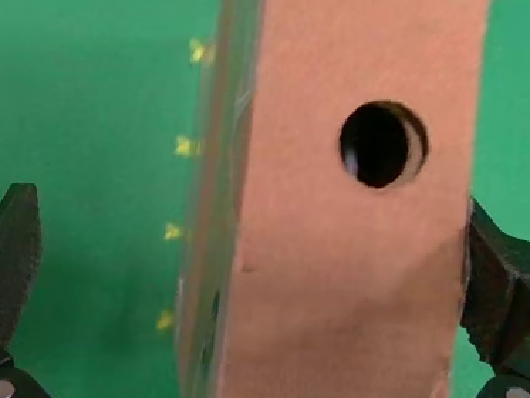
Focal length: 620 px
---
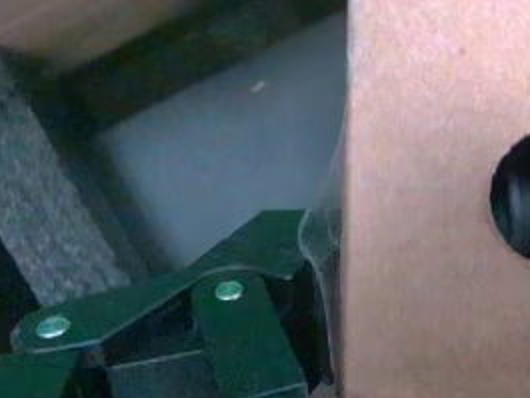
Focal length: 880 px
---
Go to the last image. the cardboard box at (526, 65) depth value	4.5 inches
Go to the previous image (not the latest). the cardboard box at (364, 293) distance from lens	5.0 inches
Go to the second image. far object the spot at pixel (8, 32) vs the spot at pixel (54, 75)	The spot at pixel (54, 75)
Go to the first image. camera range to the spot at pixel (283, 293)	4.8 inches
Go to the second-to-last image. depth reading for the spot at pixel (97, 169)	14.3 inches
